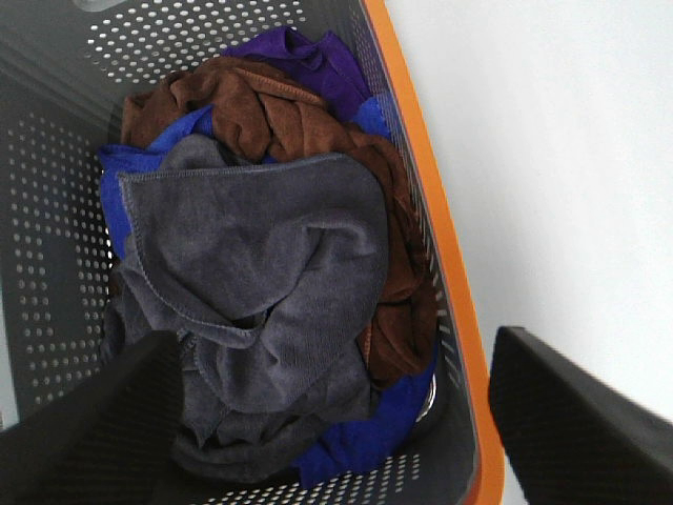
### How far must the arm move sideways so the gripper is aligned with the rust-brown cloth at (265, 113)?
Left by 2.0in.

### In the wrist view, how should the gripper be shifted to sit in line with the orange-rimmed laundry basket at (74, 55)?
Left by 7.6in; up by 2.2in.

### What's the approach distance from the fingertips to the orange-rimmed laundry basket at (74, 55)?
12.5in.

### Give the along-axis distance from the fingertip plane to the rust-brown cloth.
12.3in.

